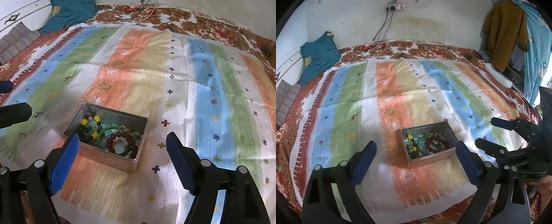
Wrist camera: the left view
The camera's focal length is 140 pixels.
Determine whether the surface at 22,61 or the tin at 115,162 is closer to the camera.
the tin at 115,162
The surface at 136,167: more than 410 mm from the lens or not? (Y/N)
N
I need to know if the surface at 168,76 is closer than 280 mm to the camera. (Y/N)
N
Tell me the distance between the camera and the surface at 168,122.
approx. 326 mm
The surface at 124,168 and the surface at 48,6: which one is nearer to the camera?
the surface at 124,168
How far into the scene is the surface at 135,160, counting from the camera?
approx. 211 mm
Estimate the real-world distance between the tin at 115,162 and the surface at 48,6.
approx. 1312 mm
